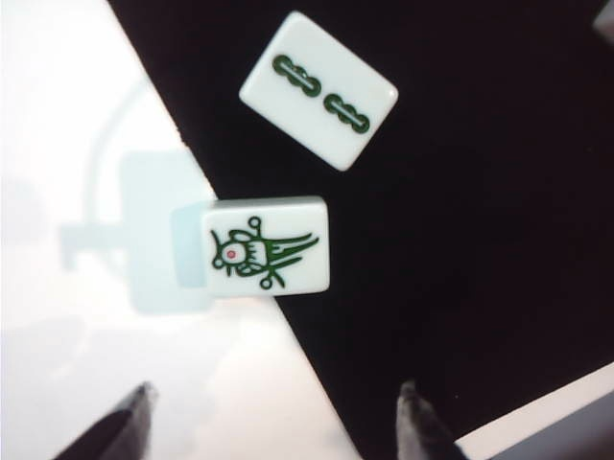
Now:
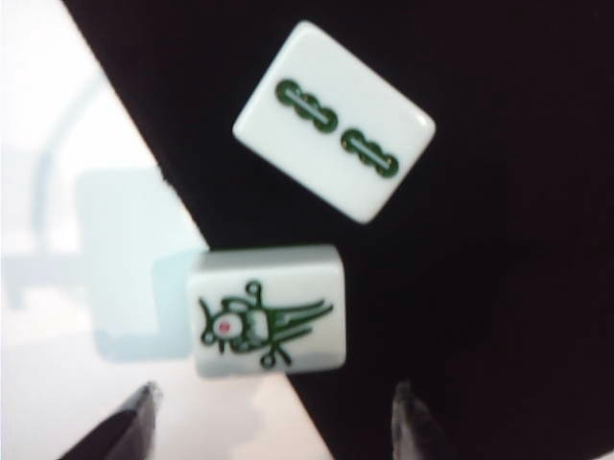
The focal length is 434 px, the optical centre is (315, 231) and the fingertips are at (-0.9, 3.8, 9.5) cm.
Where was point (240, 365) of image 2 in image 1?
[244, 286]
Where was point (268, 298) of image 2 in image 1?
[266, 230]
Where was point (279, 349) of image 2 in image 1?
[275, 273]
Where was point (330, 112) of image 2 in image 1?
[315, 80]
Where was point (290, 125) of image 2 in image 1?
[284, 90]
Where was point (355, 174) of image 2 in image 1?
[335, 130]
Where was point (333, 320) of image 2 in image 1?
[319, 250]
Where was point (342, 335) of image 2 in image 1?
[327, 263]
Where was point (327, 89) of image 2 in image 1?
[313, 63]
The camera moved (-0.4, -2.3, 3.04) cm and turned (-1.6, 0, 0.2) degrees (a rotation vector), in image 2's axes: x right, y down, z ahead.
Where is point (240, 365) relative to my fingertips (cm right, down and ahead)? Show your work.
In image 1: (244, 286)
Lens distortion: small
Corrected for the turn = (244, 286) rotated by (1.6, 0, -0.2) degrees = (244, 274)
Disparity in y = 274 - 365 = -91 px
Pixels from centre = 274 - 231 = 43 px
Depth = (focal length × move down - pixels from centre × move ahead) / disparity = (434 × (-2.3) - 43 × 3.04) / (-91) = (-998.2 - 130.72) / (-91) = -1128.92 / (-91) = 12.4 cm
Right of the camera = (x - centre x) × depth / focal length = (240 - 315) × 12.4 / 434 = -2.1 cm
Down from the camera = (y - centre y) × depth / focal length = (365 - 231) × 12.4 / 434 = 3.8 cm
Offset = (right, down, depth) - fingertips = (-2.1, 3.8, 12.4) - (-0.9, 3.8, 9.5) = (-1.2, 0.0, 2.9) cm
Between the fingers? no
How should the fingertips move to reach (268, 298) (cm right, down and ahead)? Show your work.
In image 1: (266, 230)
Lens distortion: small
Corrected for the turn = (266, 230) rotated by (1.6, 0, -0.2) degrees = (266, 218)
Disparity in y = 218 - 298 = -80 px
Pixels from centre = 218 - 231 = -13 px
Depth = (focal length × move down - pixels from centre × move ahead) / disparity = (434 × (-2.3) - (-13) × 3.04) / (-80) = (-998.2 - (-39.52)) / (-80) = -958.68 / (-80) = 12.0 cm
Right of the camera = (x - centre x) × depth / focal length = (268 - 315) × 12.0 / 434 = -1.3 cm
Down from the camera = (y - centre y) × depth / focal length = (298 - 231) × 12.0 / 434 = 1.9 cm
Offset = (right, down, depth) - fingertips = (-1.3, 1.9, 12.0) - (-0.9, 3.8, 9.5) = (-0.4, -1.9, 2.5) cm
Between the fingers? no
